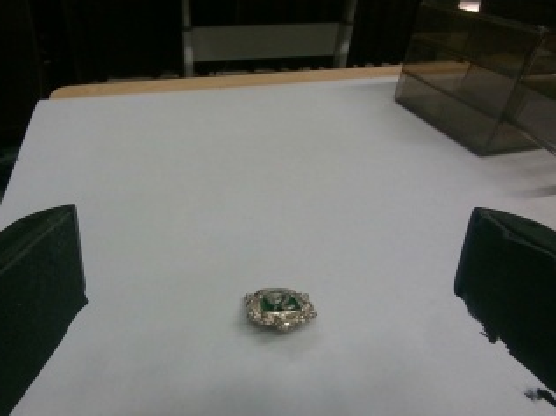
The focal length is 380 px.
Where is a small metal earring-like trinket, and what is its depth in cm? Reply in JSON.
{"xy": [281, 309], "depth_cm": 18.8}
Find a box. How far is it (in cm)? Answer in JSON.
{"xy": [502, 79], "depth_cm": 30.2}
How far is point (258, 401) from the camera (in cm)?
16.7
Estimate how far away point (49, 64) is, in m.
1.472
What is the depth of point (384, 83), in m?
0.477
